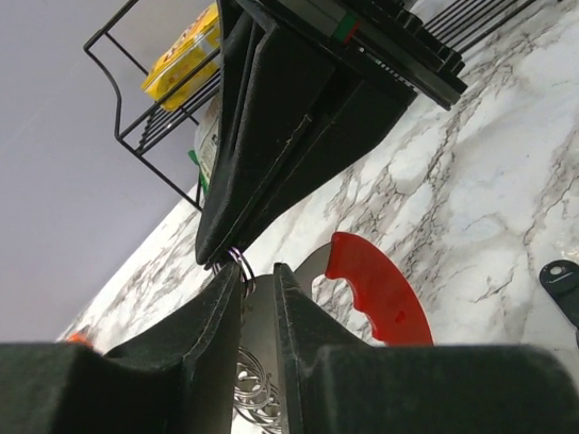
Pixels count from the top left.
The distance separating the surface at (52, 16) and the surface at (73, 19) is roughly 2.5cm.
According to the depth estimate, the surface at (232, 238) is 13.9cm from the camera.
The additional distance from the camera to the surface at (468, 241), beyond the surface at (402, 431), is 26.8cm.
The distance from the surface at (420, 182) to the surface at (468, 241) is 8.2cm.
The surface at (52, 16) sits 53.5cm from the camera.
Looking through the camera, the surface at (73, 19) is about 54.7cm away.
